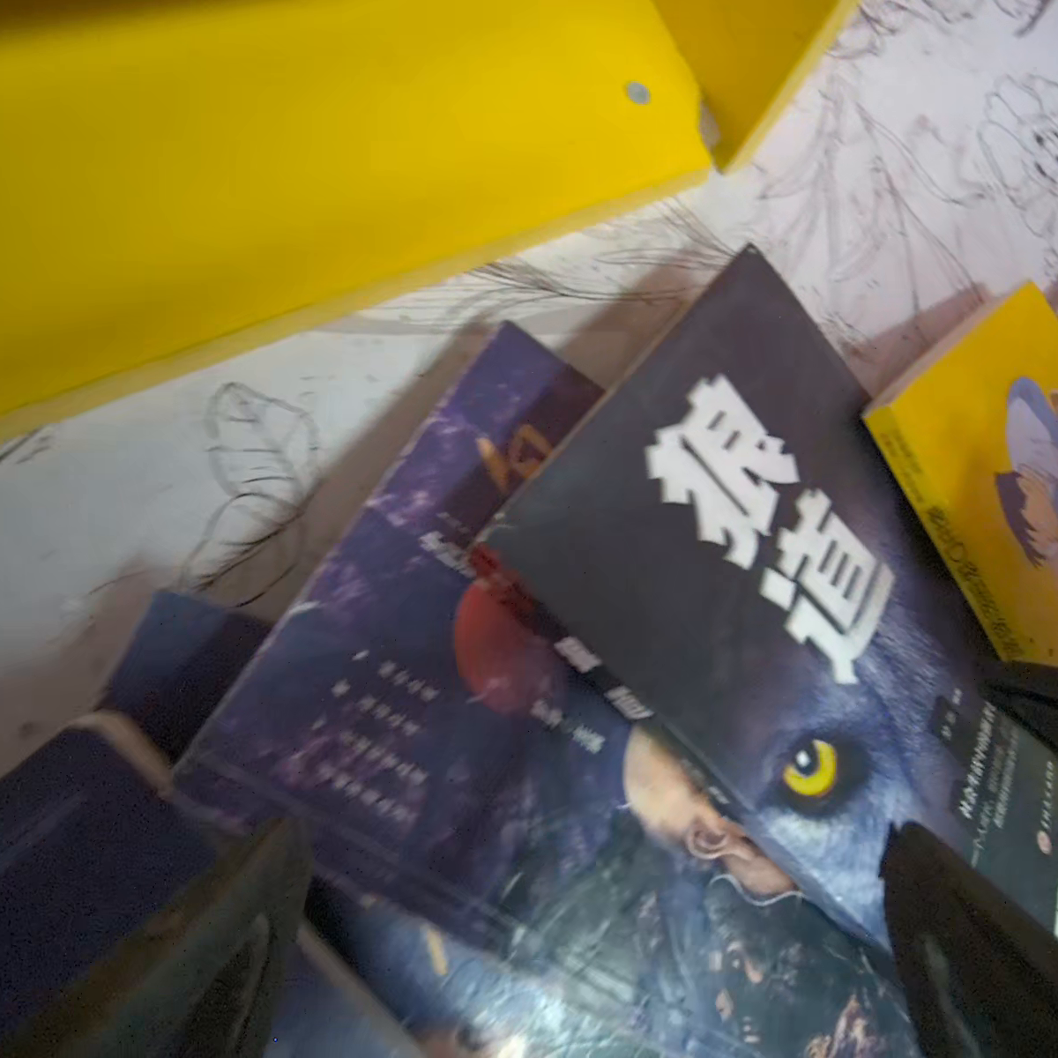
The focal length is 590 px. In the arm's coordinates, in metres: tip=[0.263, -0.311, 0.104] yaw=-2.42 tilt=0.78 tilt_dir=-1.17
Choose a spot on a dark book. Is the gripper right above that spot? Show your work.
Dark book: pixel (715, 538)
Where the gripper would land: (513, 797)
Error right in the picture ≈ 0.059 m
Error up in the picture ≈ 0.065 m
Picture right, in the arm's axes = (cos(yaw), sin(yaw)) = (cos(-2.42), sin(-2.42)) = (-0.751, -0.661)
Picture up, in the arm's axes = (-sin(yaw), cos(yaw)) = (0.661, -0.751)
Move = error right × picture right + error up × picture up = 0.059 × (-0.751, -0.661) + 0.065 × (0.661, -0.751) = (-0.001, -0.088) m
Target = tip + move = (0.263, -0.311) + (-0.001, -0.088) = (0.262, -0.399) m
Distance to move = √((-0.001)² + (-0.088)²) = 0.088 m
Lined up (within 0.02 m)? 0.088 ≥ 0.02, so no
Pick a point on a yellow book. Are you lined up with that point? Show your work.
Yellow book: pixel (1039, 409)
Where the gripper would land: (513, 797)
Error right in the picture ≈ 0.222 m
Error up in the picture ≈ 0.130 m
Picture right, in the arm's axes = (cos(yaw), sin(yaw)) = (cos(-2.42), sin(-2.42)) = (-0.751, -0.661)
Picture up, in the arm's axes = (-sin(yaw), cos(yaw)) = (0.661, -0.751)
Move = error right × picture right + error up × picture up = 0.222 × (-0.751, -0.661) + 0.130 × (0.661, -0.751) = (-0.081, -0.244) m
Target = tip + move = (0.263, -0.311) + (-0.081, -0.244) = (0.182, -0.555) m
Distance to move = √((-0.081)² + (-0.244)²) = 0.257 m
Lined up (within 0.02 m)? 0.257 ≥ 0.02, so no
